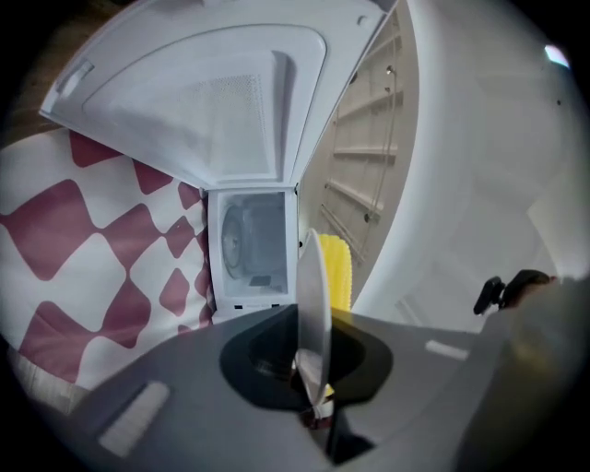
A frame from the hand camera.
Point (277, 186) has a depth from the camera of 0.33 m.
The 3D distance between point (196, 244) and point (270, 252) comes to 0.19 m.
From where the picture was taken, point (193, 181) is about 0.24 m away.
